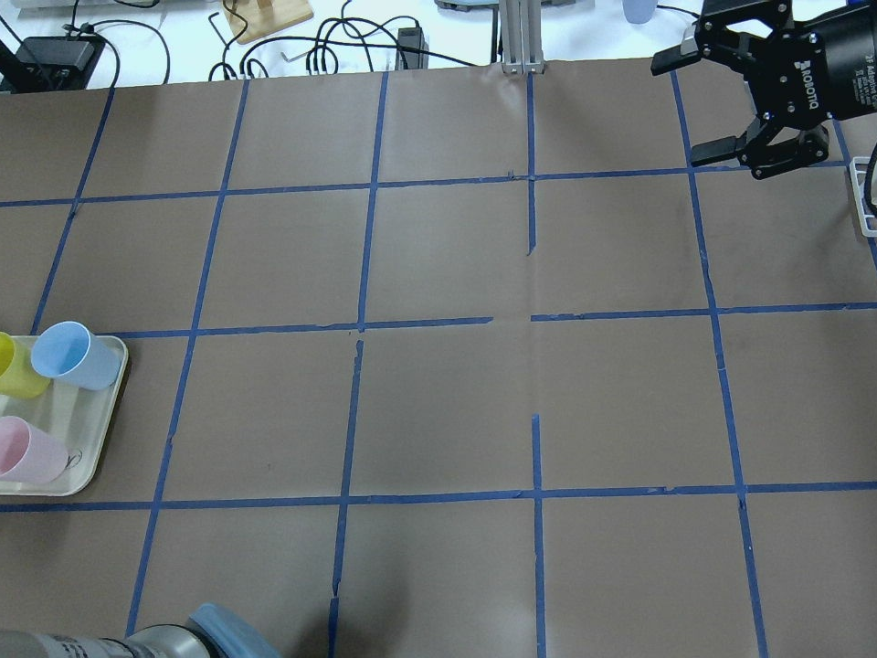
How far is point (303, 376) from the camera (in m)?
0.87
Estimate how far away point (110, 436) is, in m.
0.85
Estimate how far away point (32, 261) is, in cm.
97.5
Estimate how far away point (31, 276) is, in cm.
95.8
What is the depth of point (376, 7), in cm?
127.6
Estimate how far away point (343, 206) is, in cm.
98.3
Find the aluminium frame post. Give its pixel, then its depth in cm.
(521, 20), 97.1 cm
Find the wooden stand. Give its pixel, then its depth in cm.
(248, 20), 125.3 cm
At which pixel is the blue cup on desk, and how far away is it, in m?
(636, 11), 1.187 m
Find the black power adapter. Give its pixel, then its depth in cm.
(412, 51), 118.1 cm
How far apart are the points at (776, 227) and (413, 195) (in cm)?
54.0
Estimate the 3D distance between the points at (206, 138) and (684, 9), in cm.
89.8
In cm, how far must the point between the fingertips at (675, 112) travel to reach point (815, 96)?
10.4
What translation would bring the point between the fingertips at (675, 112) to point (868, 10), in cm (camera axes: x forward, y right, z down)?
-10.7, 9.8, -3.0
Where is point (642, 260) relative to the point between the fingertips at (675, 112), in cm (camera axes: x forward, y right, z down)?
39.3, 4.9, 7.8
